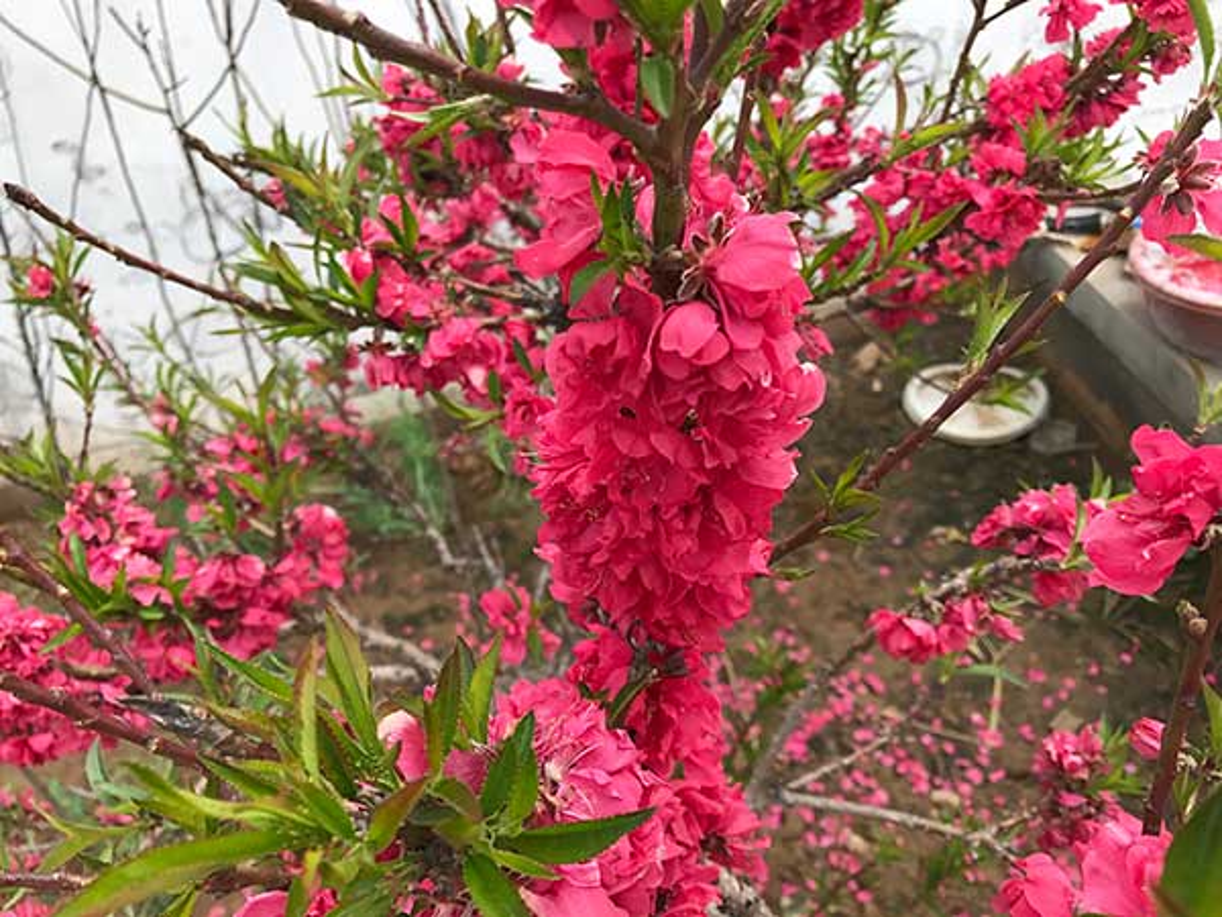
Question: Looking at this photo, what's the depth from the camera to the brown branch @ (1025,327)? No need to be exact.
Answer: It's roughly 53 cm from the lens.

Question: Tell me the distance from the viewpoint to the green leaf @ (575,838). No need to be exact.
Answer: About 40 cm from the camera.

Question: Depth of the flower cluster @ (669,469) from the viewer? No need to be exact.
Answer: Its depth is about 47 cm.

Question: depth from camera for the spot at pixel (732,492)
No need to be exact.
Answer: About 48 cm from the camera.

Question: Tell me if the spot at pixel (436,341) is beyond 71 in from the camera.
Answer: no

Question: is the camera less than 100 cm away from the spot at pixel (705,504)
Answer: yes

